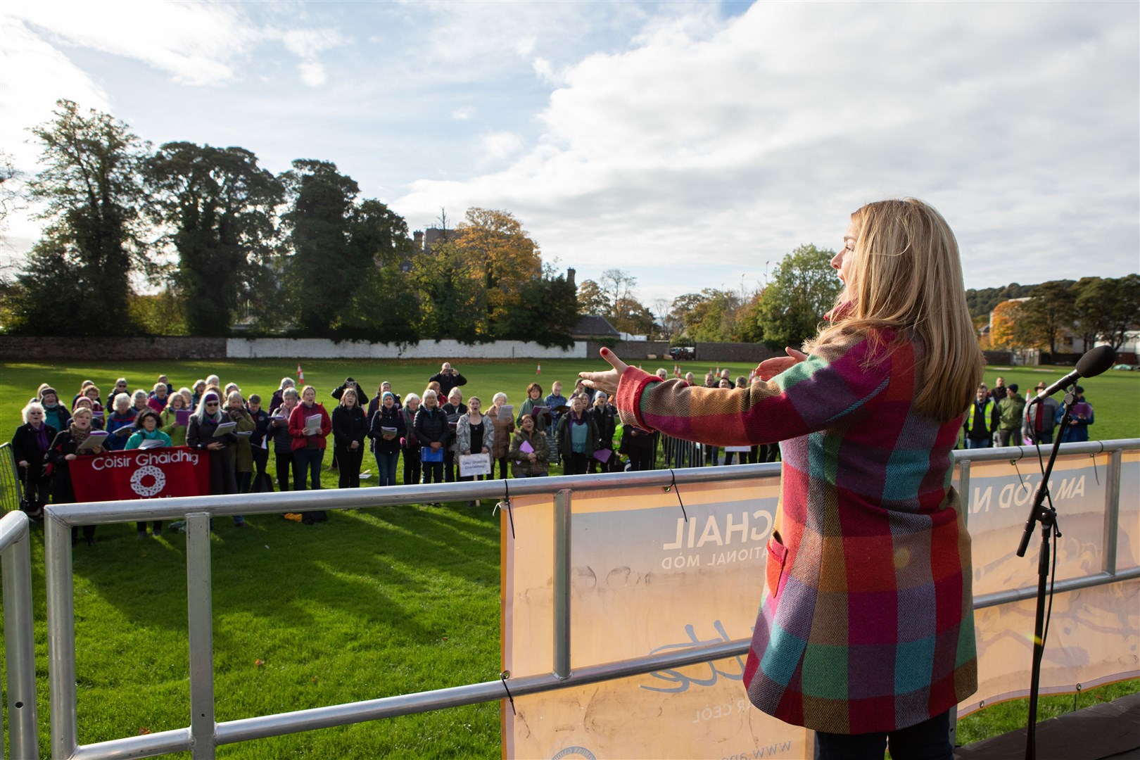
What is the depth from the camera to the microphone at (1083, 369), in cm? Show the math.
Edge pixels: (1034, 398), (1116, 357)
True span across the view ≈ 32.4 cm
Apparent span = √((1116 - 1034)² + (398 - 357)²) = 92 px
Focal length ≈ 690 px
Depth = focal length × true span / apparent span = 690 × 32.4 / 92 = 243.0 cm
